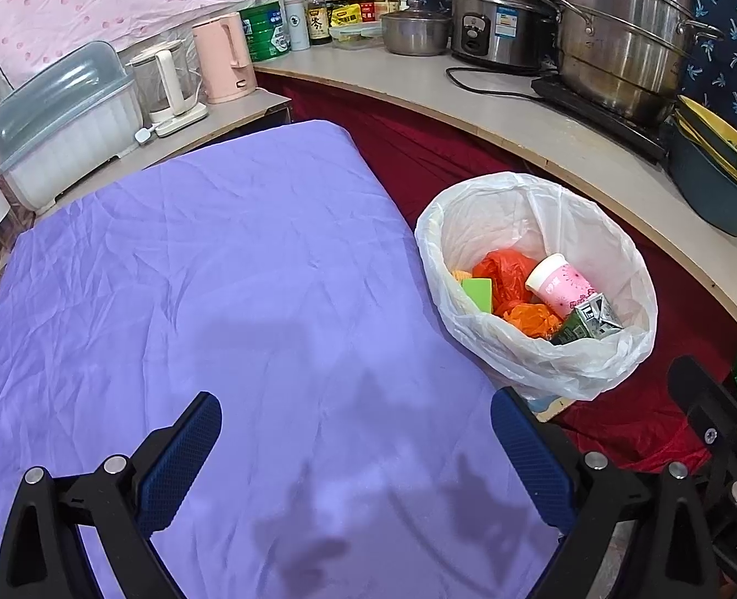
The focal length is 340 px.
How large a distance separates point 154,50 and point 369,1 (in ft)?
2.360

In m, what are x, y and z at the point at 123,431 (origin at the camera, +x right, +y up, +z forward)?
(-0.207, -0.115, 0.216)

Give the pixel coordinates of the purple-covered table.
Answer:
(199, 288)

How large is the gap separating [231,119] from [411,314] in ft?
2.102

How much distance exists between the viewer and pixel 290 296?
0.302 metres

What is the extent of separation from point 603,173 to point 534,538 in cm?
43.6

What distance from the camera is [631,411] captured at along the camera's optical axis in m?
0.499

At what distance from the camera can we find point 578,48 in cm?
36.6

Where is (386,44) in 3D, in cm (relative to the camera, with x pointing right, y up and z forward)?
(5.5, 67.1, 70.6)

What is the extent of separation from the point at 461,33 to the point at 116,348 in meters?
0.875

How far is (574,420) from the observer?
24.48 inches

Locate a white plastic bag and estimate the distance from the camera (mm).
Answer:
(611, 261), 322 mm

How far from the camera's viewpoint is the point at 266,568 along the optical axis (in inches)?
6.55

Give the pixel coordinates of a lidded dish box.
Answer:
(61, 123)

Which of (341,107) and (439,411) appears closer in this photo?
(439,411)

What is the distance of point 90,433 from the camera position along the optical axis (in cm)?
21.0

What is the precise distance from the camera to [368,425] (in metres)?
0.232

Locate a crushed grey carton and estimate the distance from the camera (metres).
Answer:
(592, 319), 0.254 metres

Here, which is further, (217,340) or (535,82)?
(535,82)

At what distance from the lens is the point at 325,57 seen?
725mm

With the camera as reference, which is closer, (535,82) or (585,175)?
(585,175)

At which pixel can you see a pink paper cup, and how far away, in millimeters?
(553, 283), 355 millimeters
